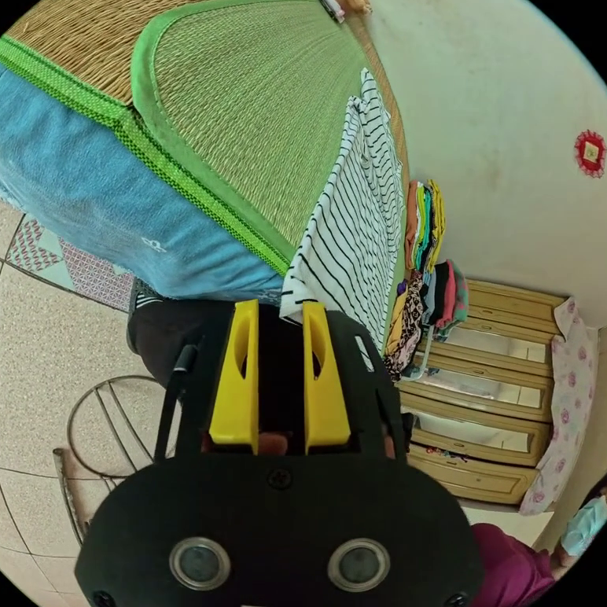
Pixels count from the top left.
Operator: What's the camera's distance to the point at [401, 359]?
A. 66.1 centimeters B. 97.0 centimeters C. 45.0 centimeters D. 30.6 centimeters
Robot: B.
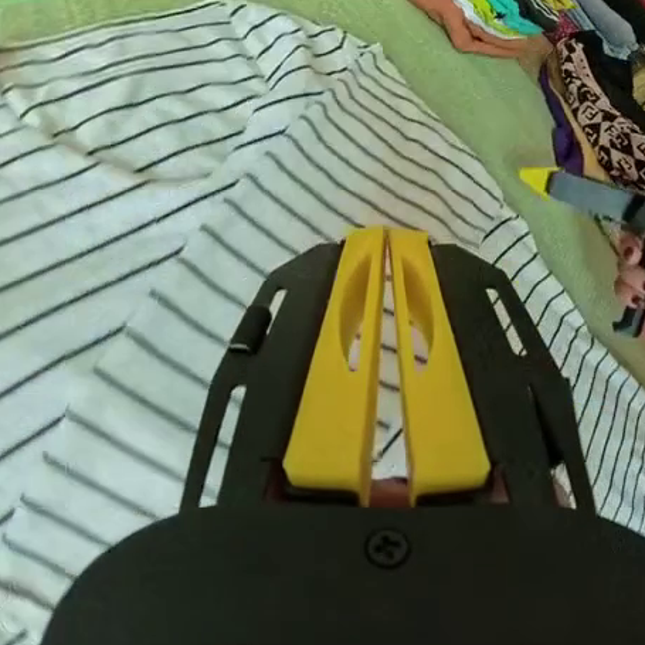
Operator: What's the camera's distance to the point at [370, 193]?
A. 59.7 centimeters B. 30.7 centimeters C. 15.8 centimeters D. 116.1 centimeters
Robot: B.
